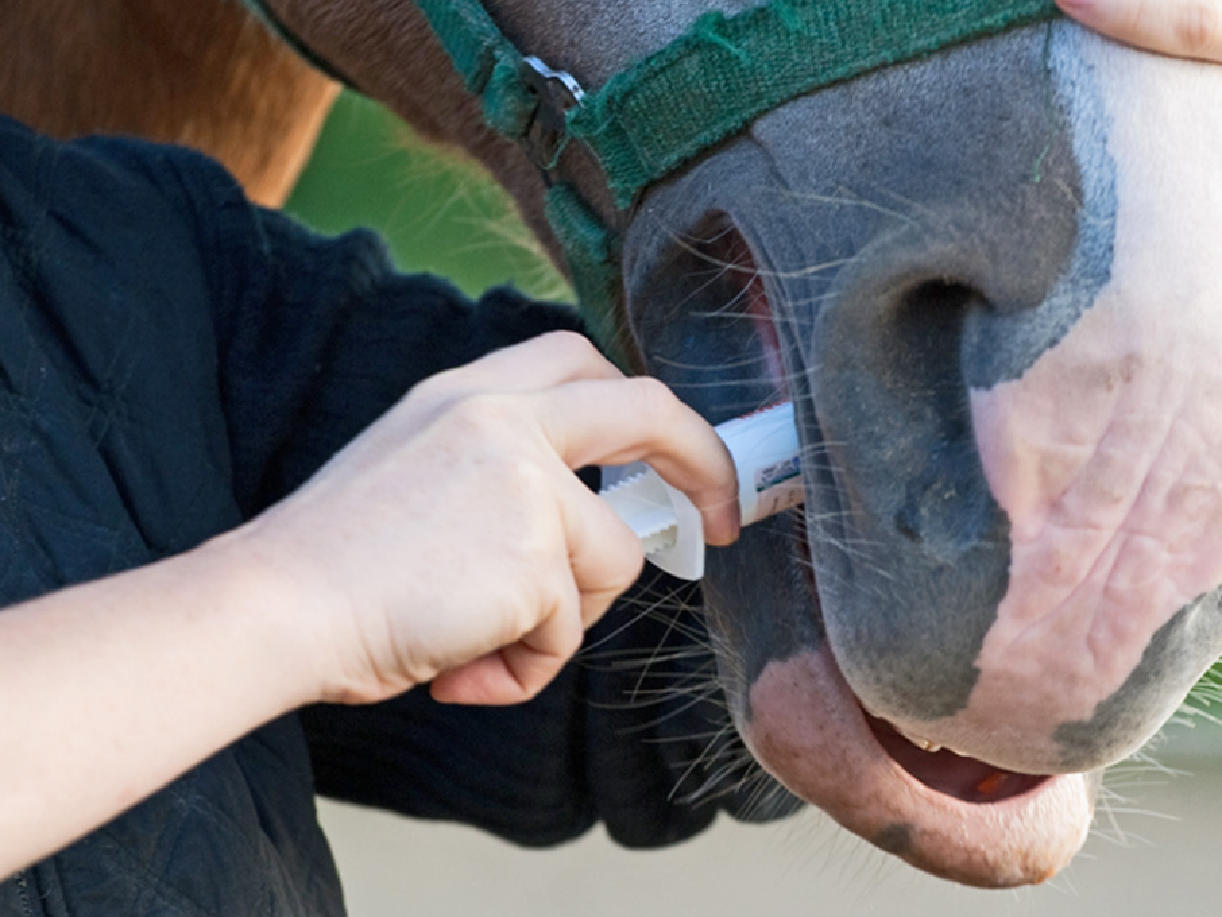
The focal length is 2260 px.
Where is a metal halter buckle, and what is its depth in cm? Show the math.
Location: (549, 109)
Edge pixels: (545, 62), (548, 171)
Apparent size = sqrt((548 - 545)^2 + (171 - 62)^2) = 109 px
Actual size ≈ 3.4 cm
Depth = focal length * actual size / apparent size = 2260 * 3.4 / 109 = 70.5 cm
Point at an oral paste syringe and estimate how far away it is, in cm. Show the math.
Location: (676, 510)
Edge pixels: (631, 530), (799, 442)
Apparent size = sqrt((799 - 631)^2 + (530 - 442)^2) = 190 px
Actual size ≈ 4.9 cm
Depth = focal length * actual size / apparent size = 2260 * 4.9 / 190 = 58.3 cm
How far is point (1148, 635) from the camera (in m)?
0.552
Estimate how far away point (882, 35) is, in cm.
58.4
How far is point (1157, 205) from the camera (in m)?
0.546
